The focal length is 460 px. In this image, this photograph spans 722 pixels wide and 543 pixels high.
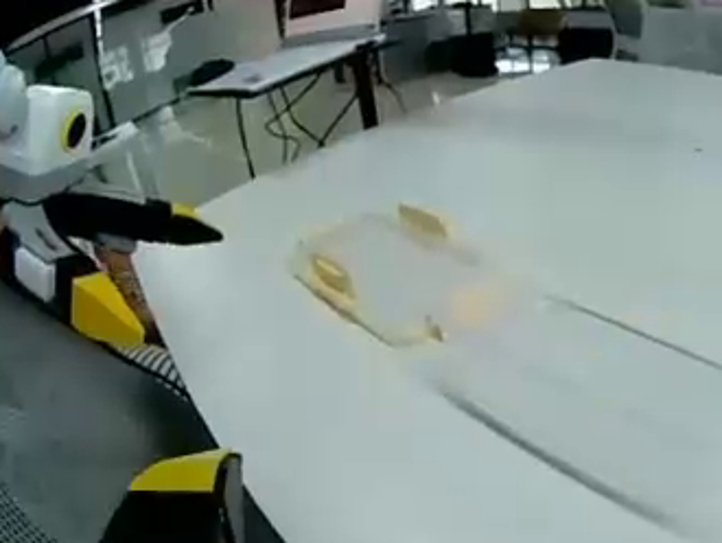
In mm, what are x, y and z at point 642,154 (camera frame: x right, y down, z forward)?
(338, -147, 480)

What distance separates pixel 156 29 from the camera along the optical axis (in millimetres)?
4814

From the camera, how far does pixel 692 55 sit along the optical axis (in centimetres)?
105.0

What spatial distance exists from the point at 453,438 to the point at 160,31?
608.9cm

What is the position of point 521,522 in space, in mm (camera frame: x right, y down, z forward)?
(67, 118, 184)

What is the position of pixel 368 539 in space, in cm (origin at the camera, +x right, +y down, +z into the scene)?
(-0.4, 12.9, 19.9)

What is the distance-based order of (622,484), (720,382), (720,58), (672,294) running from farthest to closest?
(720,58) → (672,294) → (720,382) → (622,484)

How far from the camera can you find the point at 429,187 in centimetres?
51.4

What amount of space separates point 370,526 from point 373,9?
2.465 ft

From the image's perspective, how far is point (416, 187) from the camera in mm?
526

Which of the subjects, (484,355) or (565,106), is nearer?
(484,355)

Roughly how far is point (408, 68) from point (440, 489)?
5.138 metres

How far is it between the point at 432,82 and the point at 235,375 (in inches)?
190.37

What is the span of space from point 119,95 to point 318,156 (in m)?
5.529

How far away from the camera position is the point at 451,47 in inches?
186.62

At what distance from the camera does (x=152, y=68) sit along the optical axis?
493.5cm

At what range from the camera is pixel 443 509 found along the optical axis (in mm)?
203

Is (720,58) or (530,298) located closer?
(530,298)

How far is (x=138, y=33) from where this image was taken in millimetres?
4745

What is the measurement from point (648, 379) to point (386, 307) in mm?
192

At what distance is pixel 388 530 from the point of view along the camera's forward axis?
0.658 feet

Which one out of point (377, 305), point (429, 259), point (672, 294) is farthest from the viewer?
point (429, 259)

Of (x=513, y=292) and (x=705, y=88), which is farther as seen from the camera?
(x=705, y=88)
